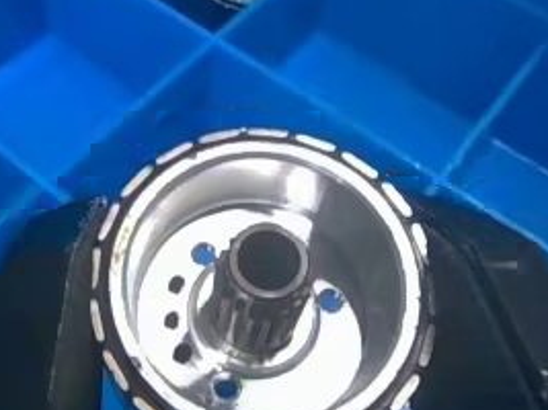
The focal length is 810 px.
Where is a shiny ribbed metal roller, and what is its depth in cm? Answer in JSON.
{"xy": [263, 312], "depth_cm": 8.3}
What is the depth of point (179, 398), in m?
0.083
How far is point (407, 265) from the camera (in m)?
0.089
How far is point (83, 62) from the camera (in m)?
0.214
